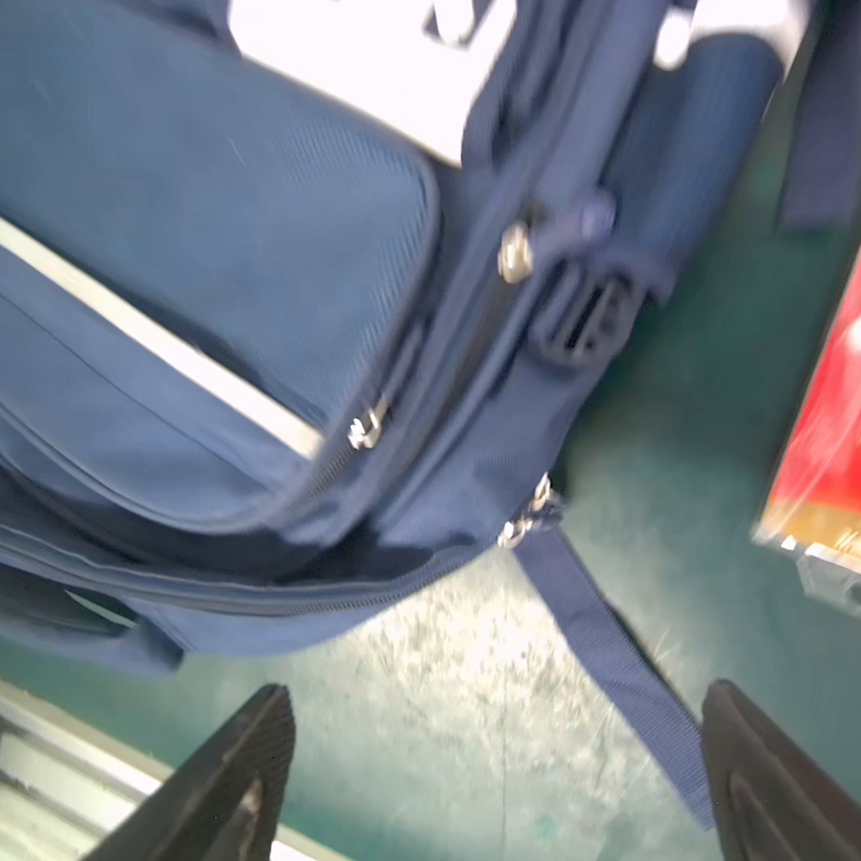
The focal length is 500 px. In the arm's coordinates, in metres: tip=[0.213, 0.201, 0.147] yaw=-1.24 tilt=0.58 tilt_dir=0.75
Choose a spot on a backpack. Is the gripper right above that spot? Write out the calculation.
Backpack: at (252, 340)
Where the gripper would land: (553, 577)
Offset right in the image ~ -0.089 m
Offset up in the image ~ 0.086 m
Image right, in the arm's axes = (cos(yaw), sin(yaw)) = (cos(-1.24), sin(-1.24)) = (0.325, -0.946)
Image up, in the arm's axes = (-sin(yaw), cos(yaw)) = (0.946, 0.325)
Move = offset right * image right + offset up * image up = -0.089 * (0.325, -0.946) + 0.086 * (0.946, 0.325) = (0.052, 0.112) m
New position = tip + move = (0.213, 0.201) + (0.052, 0.112) = (0.265, 0.313) m
Distance to move = sqrt(0.052**2 + 0.112**2) = 0.123 m
Lined up (within 0.02 m)? 0.123 >= 0.02, so no
